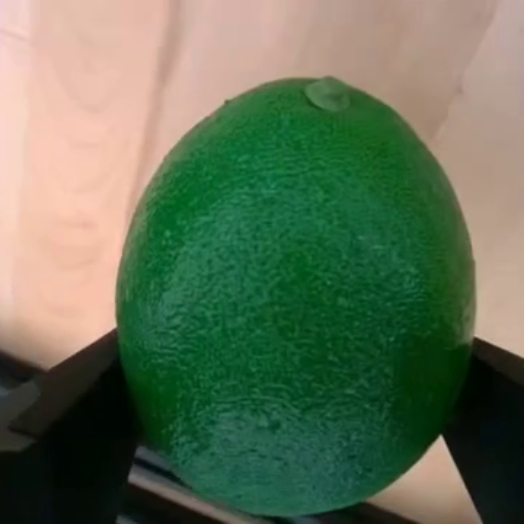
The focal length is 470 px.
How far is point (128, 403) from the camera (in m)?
0.089
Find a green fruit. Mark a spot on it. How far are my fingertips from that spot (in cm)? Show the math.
Where the fingertips would meet: at (286, 348), depth ≈ 11.0 cm
Green fruit: at (294, 286), depth ≈ 6.9 cm
Forward = object depth - fingertip depth = 6.9 - 11.0 = -4.1 cm
Right of the fingertips ≈ -0.2 cm
Down from the fingertips ≈ -1.6 cm
Total distance = √(forward² + right² + down²) = √((-4.1)² + (-0.2)² + (-1.6)²) = 4.4 cm
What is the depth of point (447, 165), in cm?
15.0
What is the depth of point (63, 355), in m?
0.224
